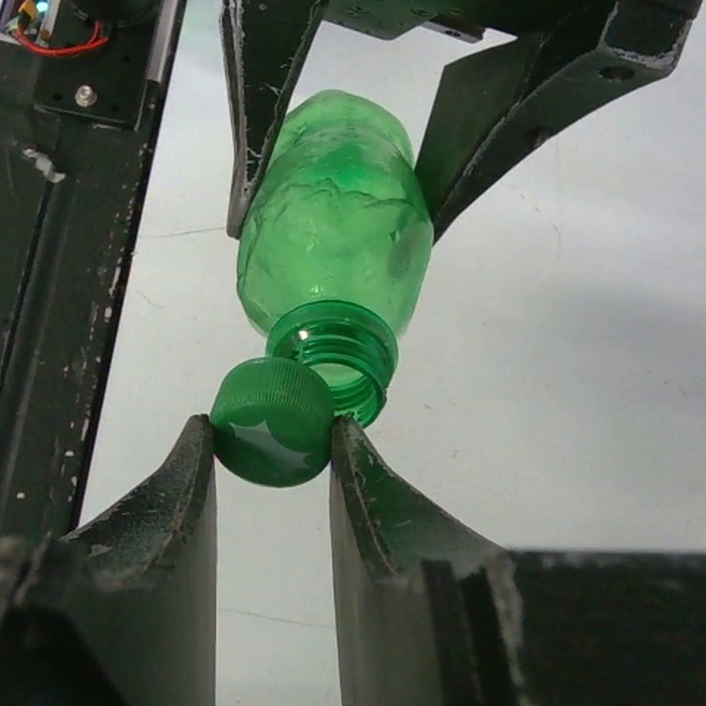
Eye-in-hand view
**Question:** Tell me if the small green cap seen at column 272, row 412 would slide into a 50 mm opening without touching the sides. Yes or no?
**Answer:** yes

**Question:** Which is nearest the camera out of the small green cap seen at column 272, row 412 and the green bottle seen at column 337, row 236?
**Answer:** the small green cap

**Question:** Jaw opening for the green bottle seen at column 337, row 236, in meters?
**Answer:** 0.049 m

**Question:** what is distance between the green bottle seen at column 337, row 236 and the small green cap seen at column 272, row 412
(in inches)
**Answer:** 2.4 in

